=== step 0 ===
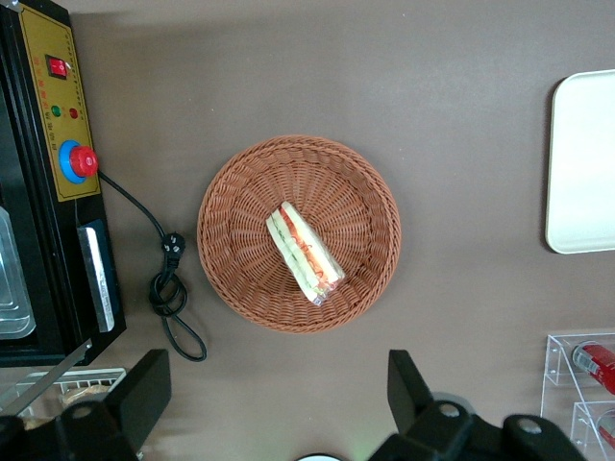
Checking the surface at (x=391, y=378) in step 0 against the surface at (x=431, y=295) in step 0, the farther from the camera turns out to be the surface at (x=431, y=295) in step 0.
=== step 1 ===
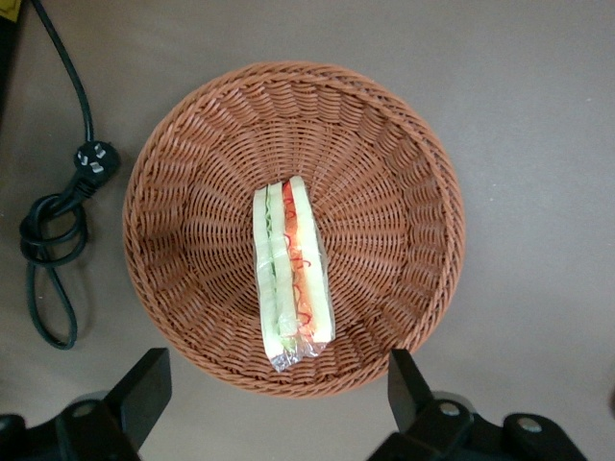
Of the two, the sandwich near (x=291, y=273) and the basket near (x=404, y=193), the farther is the basket.
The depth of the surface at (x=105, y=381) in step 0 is 652 millimetres.
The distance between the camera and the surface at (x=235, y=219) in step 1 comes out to 355 millimetres.
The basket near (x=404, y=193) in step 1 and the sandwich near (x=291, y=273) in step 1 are 138 millimetres apart.
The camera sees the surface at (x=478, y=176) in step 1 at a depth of 354 millimetres.
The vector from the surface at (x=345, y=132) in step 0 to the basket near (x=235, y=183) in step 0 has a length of 179 millimetres.
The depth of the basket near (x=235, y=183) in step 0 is 544 millimetres.
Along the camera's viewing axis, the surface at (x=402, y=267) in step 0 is 600 millimetres out.
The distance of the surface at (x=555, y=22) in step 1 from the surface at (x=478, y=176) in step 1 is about 145 millimetres.
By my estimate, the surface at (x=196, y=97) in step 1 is 298 millimetres from the camera.
